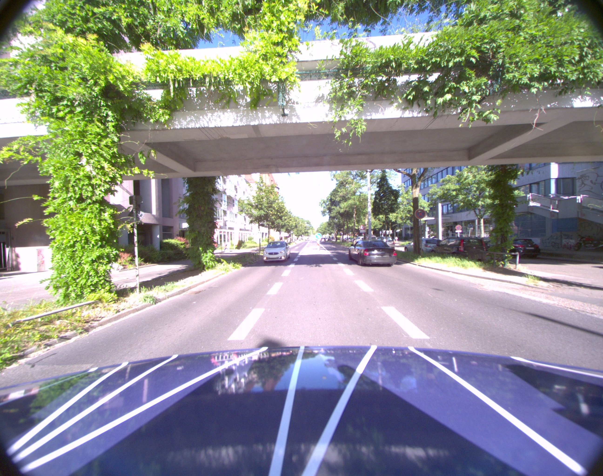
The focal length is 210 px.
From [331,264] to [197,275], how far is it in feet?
24.6

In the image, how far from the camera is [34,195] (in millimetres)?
10772

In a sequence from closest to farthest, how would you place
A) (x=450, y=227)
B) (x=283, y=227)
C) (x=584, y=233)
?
(x=584, y=233), (x=283, y=227), (x=450, y=227)

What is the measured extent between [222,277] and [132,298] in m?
4.19

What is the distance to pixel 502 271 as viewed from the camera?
9547 mm

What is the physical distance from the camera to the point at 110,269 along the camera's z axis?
5.33 meters

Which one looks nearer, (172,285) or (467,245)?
(172,285)

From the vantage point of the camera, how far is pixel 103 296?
4.95 meters

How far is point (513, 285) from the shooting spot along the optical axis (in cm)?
709

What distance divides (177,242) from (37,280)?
10457mm

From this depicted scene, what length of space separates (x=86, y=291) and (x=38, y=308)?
111 centimetres

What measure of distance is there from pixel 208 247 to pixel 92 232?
5741 millimetres

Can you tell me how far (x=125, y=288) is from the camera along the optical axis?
295 inches

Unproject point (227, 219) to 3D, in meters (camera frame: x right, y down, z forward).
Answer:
(-13.23, -3.74, 37.44)

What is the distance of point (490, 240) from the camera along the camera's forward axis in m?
10.1

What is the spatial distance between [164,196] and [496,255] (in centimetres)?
2529

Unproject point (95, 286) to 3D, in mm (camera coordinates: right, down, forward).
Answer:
(-4837, 1086, 4947)

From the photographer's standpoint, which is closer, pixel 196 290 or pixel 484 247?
pixel 196 290

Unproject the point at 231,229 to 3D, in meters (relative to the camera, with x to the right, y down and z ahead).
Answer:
(-13.30, -2.01, 39.56)

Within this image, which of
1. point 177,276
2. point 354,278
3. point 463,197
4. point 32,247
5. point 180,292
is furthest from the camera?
point 463,197

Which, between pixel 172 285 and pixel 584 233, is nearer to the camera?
pixel 172 285

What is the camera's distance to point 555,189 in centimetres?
2472

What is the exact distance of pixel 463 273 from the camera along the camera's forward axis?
30.7 ft
